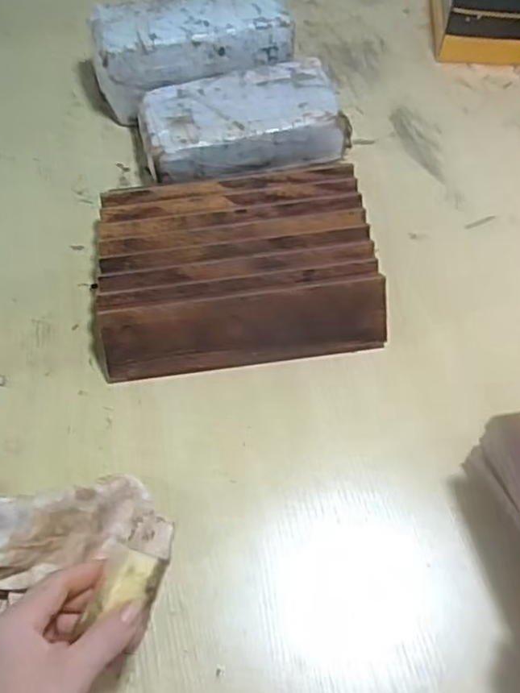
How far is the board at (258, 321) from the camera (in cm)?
55.6
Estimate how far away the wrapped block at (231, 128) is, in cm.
67.9
